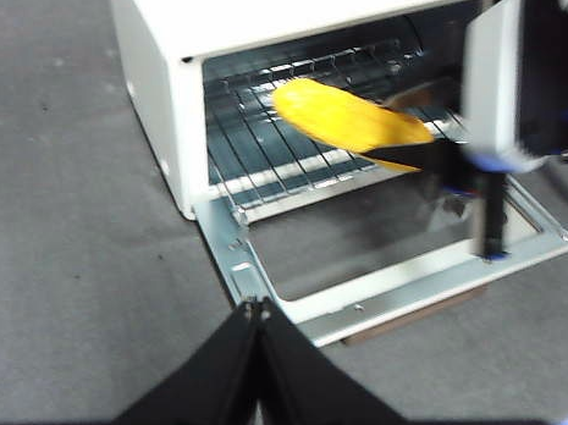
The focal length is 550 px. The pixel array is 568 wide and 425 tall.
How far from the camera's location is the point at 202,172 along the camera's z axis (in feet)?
1.501

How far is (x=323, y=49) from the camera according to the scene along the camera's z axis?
0.602 m

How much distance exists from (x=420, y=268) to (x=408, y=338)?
0.059m

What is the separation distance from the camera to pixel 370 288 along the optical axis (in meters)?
0.434

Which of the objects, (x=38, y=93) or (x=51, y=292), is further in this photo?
(x=38, y=93)

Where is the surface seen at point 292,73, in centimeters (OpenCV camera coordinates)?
(0.9, -15.0, 59.9)

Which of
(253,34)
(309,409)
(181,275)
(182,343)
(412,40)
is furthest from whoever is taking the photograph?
(412,40)

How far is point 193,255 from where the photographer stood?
49.5 centimetres

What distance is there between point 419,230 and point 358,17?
0.715 feet

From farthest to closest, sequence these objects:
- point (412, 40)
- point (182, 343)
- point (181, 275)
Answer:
point (412, 40) → point (181, 275) → point (182, 343)

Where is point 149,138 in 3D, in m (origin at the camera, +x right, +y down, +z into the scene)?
(-0.131, -0.072, 0.535)

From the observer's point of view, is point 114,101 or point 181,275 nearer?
point 181,275

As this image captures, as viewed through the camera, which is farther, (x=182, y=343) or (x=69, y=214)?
(x=69, y=214)

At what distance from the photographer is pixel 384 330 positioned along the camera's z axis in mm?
457

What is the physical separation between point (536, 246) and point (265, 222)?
0.233 metres

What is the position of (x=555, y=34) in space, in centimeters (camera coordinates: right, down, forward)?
(12.8, -8.4, 26.9)

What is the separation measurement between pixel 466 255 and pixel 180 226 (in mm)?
252

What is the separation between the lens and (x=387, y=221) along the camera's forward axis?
0.535 metres

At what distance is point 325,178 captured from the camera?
53.3 cm

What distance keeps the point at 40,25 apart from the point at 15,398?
50.8 centimetres

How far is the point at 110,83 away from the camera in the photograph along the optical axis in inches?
25.34

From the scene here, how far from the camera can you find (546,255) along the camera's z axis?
465mm

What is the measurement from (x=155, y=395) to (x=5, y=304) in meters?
0.427
